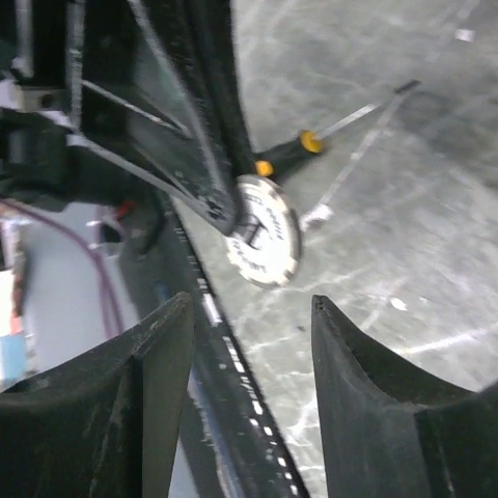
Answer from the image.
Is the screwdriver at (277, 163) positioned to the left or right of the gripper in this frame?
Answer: To bring the tool in line with the screwdriver at (277, 163), nudge it right.
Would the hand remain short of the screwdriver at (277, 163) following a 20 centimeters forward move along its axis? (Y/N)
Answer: N
